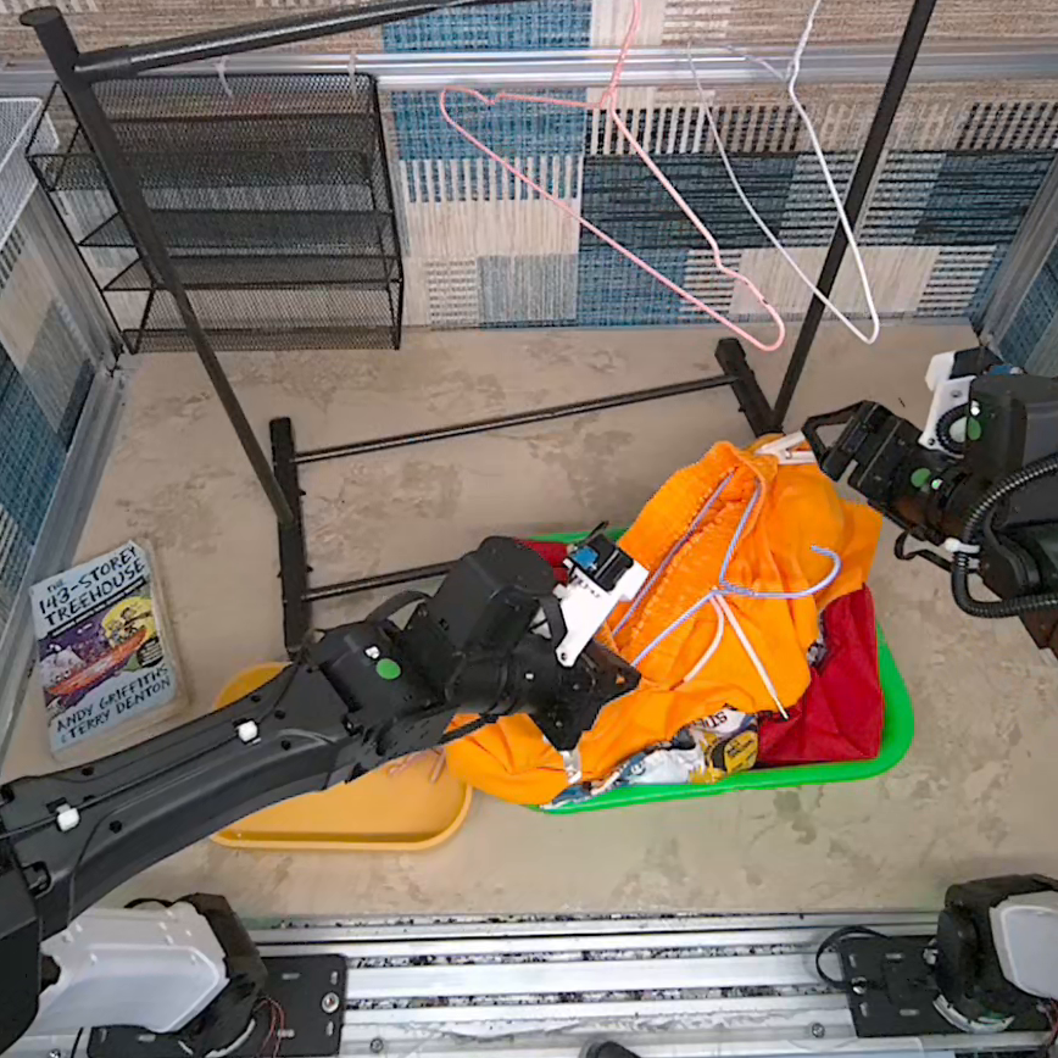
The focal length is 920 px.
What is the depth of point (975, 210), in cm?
113.6
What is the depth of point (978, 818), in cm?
83.8
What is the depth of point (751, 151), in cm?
107.4
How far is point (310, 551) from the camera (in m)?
1.025
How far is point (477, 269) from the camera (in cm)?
119.7
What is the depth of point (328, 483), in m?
1.101
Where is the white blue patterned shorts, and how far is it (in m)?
(727, 739), 0.797 m
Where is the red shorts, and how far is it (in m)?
(833, 705), 0.833 m
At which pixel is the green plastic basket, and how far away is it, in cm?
(769, 775), 80.6 cm
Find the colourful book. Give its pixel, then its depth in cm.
(104, 660), 92.1 cm
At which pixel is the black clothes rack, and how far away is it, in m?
(282, 495), 0.988 m
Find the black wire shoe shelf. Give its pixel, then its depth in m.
(272, 194), 1.112 m
